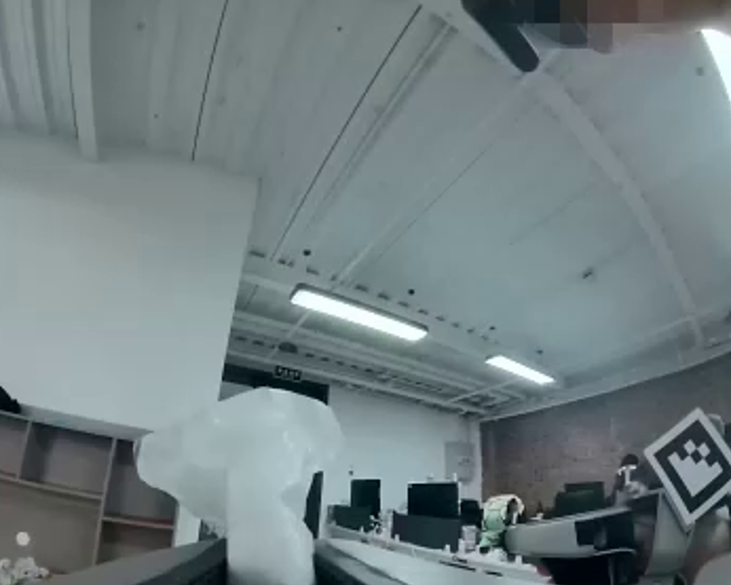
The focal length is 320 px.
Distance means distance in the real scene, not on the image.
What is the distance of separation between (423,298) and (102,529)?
292.4 cm

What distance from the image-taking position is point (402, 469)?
14.275 feet

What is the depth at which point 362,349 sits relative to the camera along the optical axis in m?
3.572

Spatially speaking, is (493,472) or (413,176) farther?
(493,472)

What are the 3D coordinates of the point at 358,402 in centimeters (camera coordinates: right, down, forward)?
(-6.4, 158.6, 450.7)

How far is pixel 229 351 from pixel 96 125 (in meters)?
2.733

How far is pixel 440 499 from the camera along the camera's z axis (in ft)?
7.545

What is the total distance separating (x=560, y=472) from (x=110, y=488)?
541.0 centimetres

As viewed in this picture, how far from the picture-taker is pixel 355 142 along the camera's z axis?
5.933 ft

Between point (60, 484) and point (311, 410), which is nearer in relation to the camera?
point (311, 410)

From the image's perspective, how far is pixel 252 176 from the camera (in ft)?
6.271

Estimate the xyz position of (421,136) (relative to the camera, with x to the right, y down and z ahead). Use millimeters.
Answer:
(326, -856, 1801)

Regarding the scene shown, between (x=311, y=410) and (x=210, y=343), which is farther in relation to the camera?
(x=210, y=343)

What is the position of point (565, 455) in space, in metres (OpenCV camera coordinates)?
(3.069, 2.141, 4.155)

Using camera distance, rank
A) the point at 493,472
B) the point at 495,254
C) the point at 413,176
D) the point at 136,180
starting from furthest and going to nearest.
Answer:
1. the point at 493,472
2. the point at 495,254
3. the point at 413,176
4. the point at 136,180

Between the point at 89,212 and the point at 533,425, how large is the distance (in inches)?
234.76

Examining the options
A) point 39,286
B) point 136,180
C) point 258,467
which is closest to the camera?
point 258,467

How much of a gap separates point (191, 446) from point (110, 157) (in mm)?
2068

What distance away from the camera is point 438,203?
2189 millimetres

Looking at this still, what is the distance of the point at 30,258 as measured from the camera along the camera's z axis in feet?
3.065

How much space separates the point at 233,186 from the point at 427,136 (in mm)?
1114

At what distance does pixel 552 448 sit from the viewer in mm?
4361

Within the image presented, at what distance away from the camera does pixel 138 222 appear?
1.328 metres
